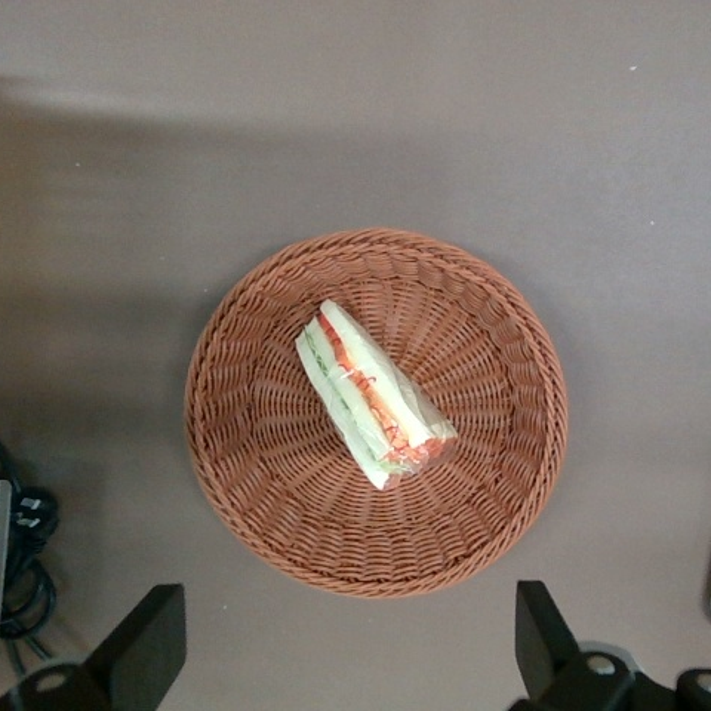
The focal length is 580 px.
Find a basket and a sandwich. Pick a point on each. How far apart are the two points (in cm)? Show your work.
Basket: pixel (258, 489), depth ≈ 47.4 cm
Sandwich: pixel (371, 399), depth ≈ 38.2 cm
Offset across the image ≈ 13.1 cm
Depth offset = 47.4 - 38.2 = 9.2 cm
Straight-line distance = sqrt(offset across the image^2 + depth offset^2) = sqrt(13.1^2 + 9.2^2) = 16.0 cm
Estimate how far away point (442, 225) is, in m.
0.465
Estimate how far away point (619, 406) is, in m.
0.497
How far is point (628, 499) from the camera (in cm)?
51.3
